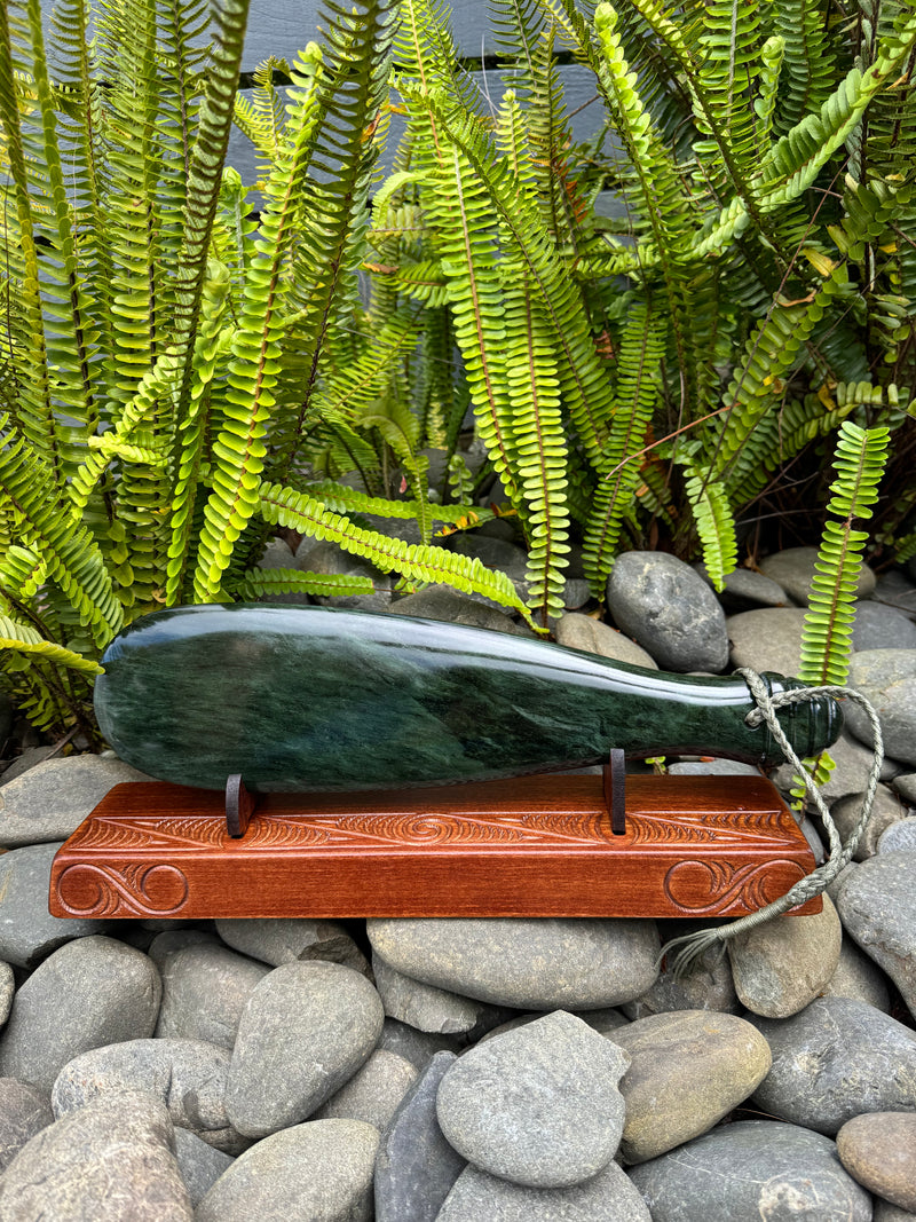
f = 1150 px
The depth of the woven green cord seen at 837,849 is 50.4 cm.
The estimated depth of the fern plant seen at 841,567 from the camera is 59.5 cm.
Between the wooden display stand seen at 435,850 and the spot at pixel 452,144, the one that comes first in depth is the wooden display stand seen at 435,850.
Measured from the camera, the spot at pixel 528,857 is 52.0 cm away.
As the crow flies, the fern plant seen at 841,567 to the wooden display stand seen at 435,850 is 25.7 cm.
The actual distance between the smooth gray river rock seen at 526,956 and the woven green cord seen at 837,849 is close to 14.6 cm.
